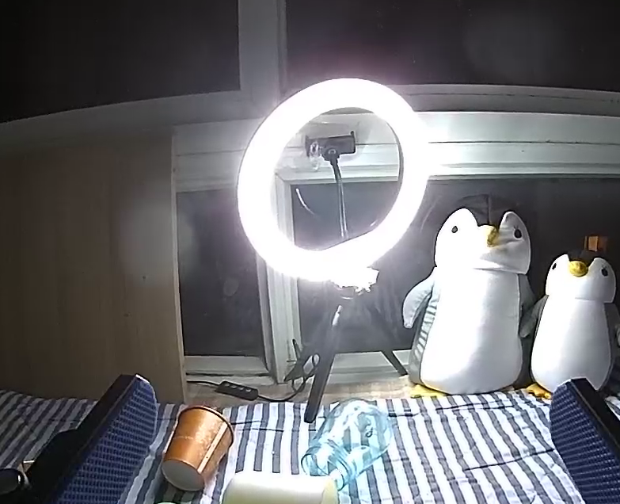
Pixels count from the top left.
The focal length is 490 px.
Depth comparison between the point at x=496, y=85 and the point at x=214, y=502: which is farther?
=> The point at x=496, y=85
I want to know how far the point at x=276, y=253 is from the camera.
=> 24.3 inches
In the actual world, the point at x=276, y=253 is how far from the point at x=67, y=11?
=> 23.2 inches
